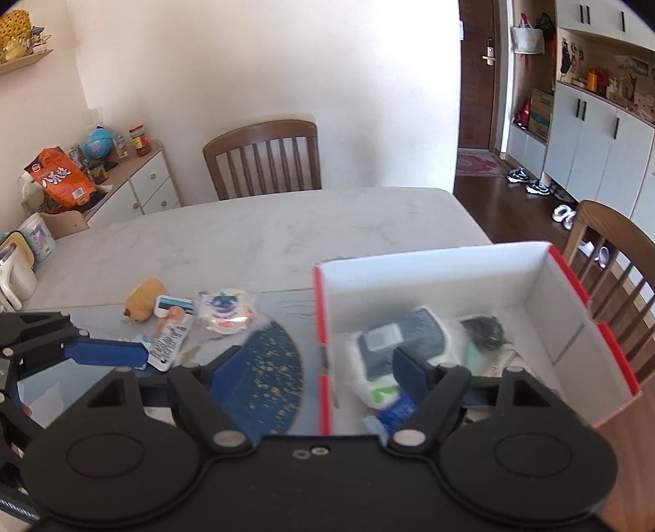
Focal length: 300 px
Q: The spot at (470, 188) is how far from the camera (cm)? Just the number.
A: 210.3
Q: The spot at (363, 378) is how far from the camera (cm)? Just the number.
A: 27.5
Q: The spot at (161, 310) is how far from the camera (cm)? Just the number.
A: 40.0
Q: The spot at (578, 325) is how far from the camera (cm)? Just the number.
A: 23.5
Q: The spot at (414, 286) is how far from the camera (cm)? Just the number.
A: 32.0
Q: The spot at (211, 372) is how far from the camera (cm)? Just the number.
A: 10.6
